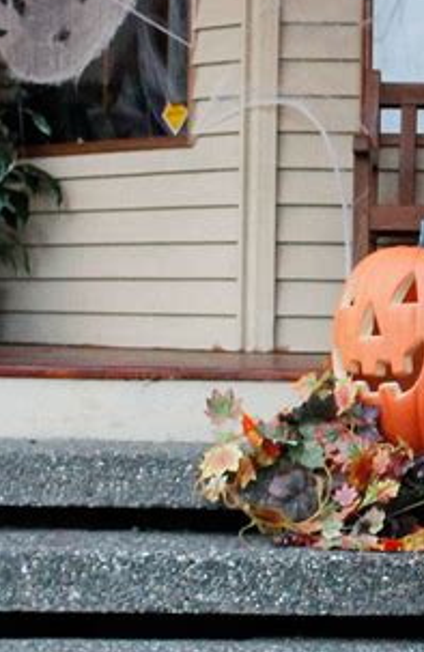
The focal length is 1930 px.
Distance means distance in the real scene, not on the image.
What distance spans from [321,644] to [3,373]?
51.4 inches

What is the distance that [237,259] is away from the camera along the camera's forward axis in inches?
275

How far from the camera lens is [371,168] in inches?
251

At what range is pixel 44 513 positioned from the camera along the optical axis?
13.7 feet

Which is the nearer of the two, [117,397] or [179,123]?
[117,397]

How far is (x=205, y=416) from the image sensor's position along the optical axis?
15.3 ft

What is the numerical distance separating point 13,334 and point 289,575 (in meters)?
3.96

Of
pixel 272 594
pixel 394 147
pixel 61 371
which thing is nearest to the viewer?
pixel 272 594

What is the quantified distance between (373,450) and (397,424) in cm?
23

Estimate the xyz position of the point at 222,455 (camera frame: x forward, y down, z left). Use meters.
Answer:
(4.02, 0.27, -0.02)

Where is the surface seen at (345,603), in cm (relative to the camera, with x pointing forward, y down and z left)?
(372, 54, -26)

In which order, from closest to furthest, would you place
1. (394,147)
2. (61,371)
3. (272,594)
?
(272,594) → (61,371) → (394,147)

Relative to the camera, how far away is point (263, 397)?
15.5ft

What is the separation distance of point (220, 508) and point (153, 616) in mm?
383

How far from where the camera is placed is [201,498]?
4.10 meters

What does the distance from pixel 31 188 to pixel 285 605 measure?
398cm

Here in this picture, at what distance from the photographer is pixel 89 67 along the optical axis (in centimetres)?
737

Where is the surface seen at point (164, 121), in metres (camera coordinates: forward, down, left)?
(7.21, -0.76, 0.18)

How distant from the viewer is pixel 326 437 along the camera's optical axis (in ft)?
13.3

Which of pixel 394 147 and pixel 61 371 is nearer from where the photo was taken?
pixel 61 371

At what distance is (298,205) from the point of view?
6.96 meters

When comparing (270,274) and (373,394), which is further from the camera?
(270,274)

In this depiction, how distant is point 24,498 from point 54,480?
0.07 metres
